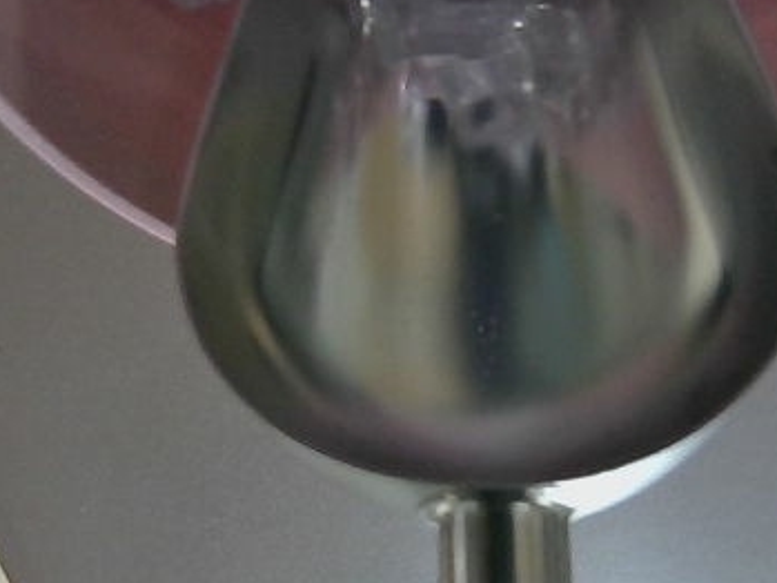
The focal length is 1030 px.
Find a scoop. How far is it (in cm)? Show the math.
Pixel: (490, 241)
Endpoints: (181, 268), (694, 439)
Span in the image = sqrt((694 - 181)**2 + (439 - 268)**2) = 541 px
Actual span ~ 6.7 cm
Depth = focal length * actual span / span in the image = 1030 * 6.7 / 541 = 12.8 cm
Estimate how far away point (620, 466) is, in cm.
11.4
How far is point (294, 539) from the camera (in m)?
0.386
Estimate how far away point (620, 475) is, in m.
0.115
